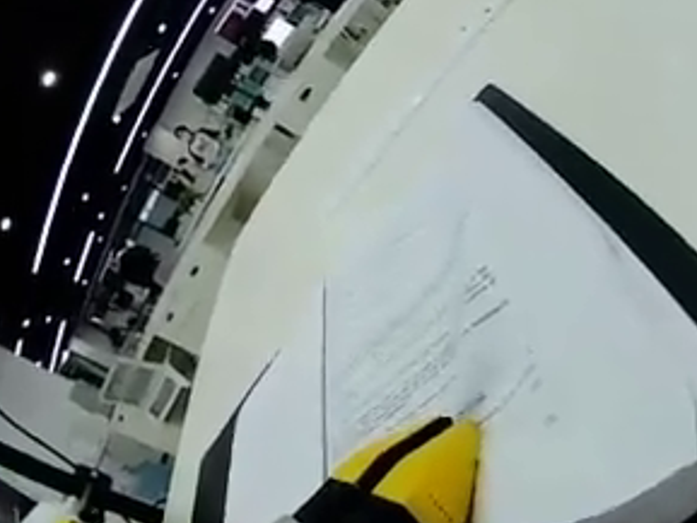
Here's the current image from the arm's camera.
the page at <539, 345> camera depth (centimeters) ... 17
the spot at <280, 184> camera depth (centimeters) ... 101
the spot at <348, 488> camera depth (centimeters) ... 17
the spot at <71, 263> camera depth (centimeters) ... 558
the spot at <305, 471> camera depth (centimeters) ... 28
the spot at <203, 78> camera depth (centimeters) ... 558
